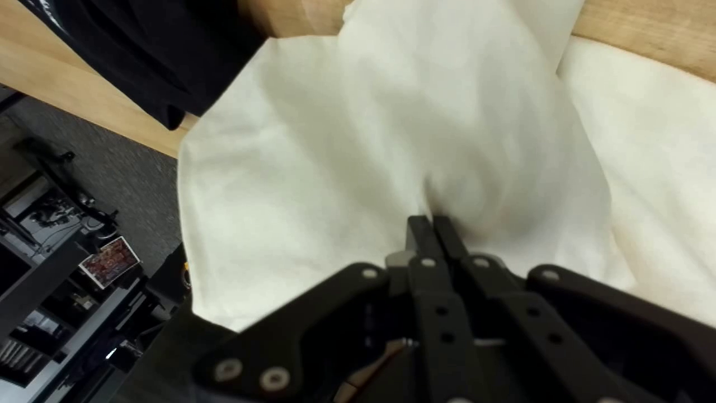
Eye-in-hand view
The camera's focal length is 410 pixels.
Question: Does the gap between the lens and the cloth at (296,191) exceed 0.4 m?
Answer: No

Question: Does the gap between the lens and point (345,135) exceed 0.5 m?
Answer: No

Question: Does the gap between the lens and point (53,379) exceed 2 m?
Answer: Yes

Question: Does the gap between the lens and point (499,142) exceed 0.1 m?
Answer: Yes

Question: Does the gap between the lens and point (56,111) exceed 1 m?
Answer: Yes

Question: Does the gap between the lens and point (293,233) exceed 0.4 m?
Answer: No

